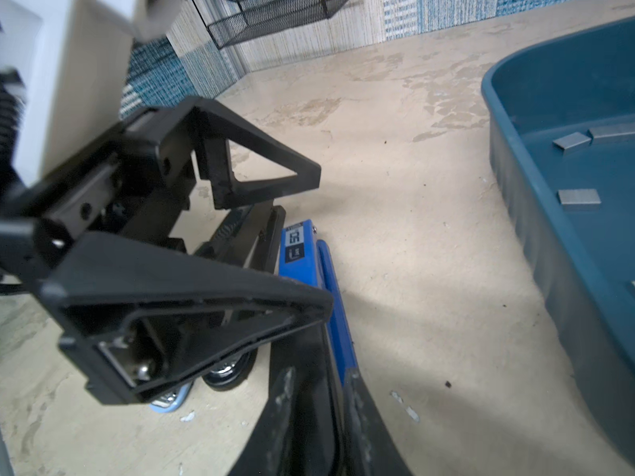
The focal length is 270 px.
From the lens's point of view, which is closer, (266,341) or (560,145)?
(266,341)

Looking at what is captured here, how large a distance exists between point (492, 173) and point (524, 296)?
105 millimetres

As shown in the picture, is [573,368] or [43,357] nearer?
[573,368]

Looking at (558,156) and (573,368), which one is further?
(558,156)

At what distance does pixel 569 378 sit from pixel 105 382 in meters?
0.182

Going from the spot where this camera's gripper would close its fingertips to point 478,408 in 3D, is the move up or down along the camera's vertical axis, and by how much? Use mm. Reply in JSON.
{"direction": "down", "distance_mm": 23}

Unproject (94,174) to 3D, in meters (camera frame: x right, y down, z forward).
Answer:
(-0.082, -0.022, 0.100)

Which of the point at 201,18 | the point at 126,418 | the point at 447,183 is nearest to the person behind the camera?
the point at 126,418

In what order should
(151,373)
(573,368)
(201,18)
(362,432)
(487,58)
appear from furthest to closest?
(201,18) → (487,58) → (573,368) → (151,373) → (362,432)

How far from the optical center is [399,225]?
206 millimetres

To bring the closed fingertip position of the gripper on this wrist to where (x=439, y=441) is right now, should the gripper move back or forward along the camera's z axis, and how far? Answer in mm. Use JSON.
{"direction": "forward", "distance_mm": 24}

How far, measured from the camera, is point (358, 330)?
0.536ft

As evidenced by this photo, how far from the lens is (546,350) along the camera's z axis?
127 mm

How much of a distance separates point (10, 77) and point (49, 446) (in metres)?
0.218

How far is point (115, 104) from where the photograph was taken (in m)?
0.112

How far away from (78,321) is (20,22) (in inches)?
3.08

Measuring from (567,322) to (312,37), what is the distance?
0.723m

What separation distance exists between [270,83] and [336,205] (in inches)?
18.93

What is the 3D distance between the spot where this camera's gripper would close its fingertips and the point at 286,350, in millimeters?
19

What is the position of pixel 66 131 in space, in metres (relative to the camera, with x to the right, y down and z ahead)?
(-0.083, -0.033, 0.090)

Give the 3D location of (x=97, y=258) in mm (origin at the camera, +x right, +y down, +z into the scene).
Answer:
(-58, 5, 72)

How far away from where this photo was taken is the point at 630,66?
17.7 cm

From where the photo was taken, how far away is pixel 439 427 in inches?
4.81

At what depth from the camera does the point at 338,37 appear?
606 mm

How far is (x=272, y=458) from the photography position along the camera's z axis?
0.198 feet

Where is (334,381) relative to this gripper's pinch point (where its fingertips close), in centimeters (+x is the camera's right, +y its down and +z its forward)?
(0.6, -0.2, 0.0)

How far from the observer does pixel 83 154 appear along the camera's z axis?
0.099 meters
